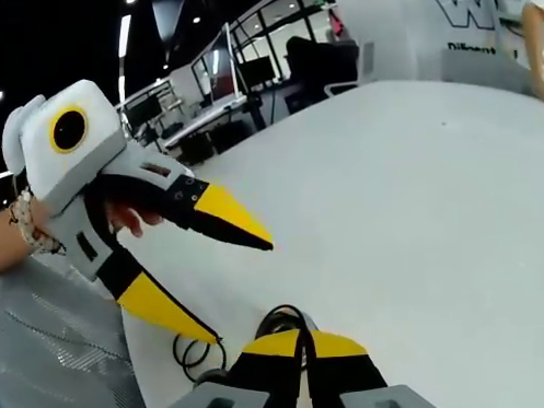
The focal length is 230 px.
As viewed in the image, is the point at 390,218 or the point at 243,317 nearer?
the point at 243,317

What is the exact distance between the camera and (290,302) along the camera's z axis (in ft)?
0.57

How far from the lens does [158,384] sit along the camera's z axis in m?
0.14

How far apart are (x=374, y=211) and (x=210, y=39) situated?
564.2cm

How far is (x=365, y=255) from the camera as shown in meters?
0.18

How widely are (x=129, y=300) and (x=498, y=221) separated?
286 millimetres

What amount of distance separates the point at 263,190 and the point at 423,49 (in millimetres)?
2418

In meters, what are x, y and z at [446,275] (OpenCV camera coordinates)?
(0.129, 0.053, 0.132)

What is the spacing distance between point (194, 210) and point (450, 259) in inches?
7.36

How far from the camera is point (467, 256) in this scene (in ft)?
0.44

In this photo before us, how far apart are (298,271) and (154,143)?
406.6 cm

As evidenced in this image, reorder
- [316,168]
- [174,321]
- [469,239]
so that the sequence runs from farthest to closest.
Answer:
[316,168] → [469,239] → [174,321]

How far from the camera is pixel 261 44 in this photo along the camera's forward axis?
3.56 m

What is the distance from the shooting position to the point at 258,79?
8.378 ft

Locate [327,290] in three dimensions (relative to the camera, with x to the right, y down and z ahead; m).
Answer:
(0.042, 0.068, 0.168)

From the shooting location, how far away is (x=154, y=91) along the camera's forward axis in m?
4.46

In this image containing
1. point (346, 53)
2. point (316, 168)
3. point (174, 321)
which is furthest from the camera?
point (346, 53)

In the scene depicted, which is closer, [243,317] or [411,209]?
[243,317]

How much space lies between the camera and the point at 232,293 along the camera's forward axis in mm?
202

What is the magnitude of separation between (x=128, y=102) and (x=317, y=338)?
5995 mm

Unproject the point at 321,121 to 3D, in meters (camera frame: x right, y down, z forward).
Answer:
(0.120, -0.210, 0.555)

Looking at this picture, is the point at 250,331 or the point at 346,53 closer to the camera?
the point at 250,331

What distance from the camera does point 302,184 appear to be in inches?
12.57
